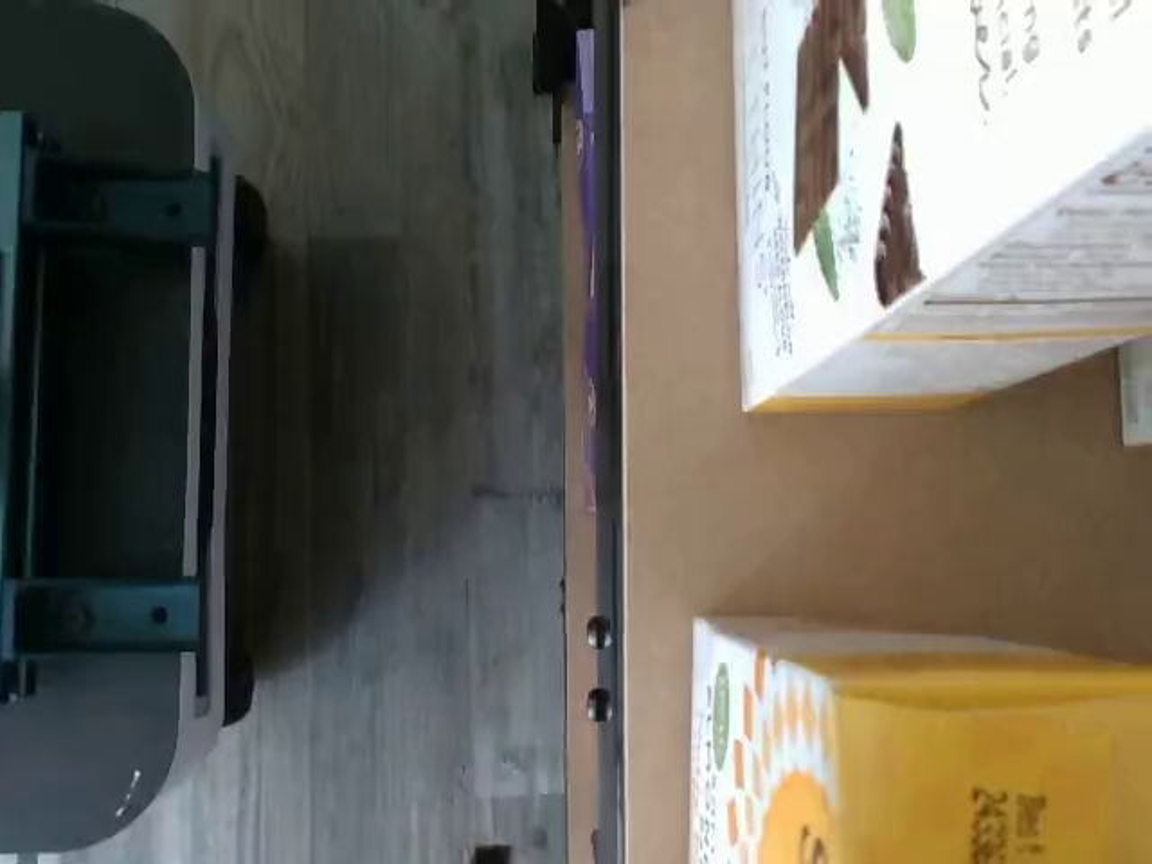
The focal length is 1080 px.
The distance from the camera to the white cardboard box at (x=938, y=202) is 134 mm.
